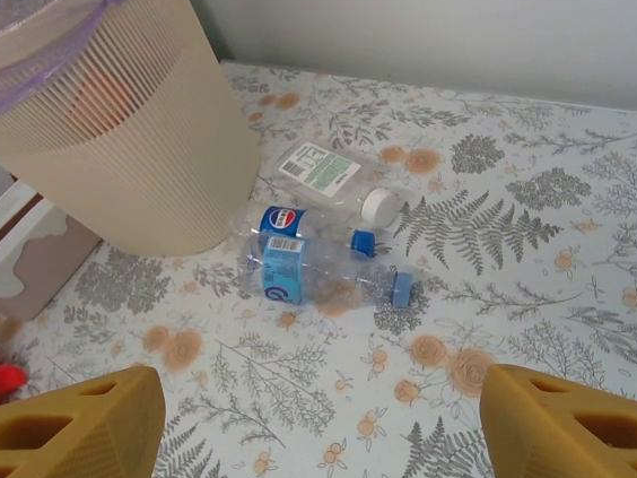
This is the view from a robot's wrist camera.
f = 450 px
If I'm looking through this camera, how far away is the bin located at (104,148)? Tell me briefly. Looks like 398 millimetres.
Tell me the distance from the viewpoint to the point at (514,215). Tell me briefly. About 437 millimetres from the camera.
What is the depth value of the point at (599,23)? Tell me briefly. About 465 millimetres.
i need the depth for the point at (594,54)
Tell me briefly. Depth: 493 millimetres.
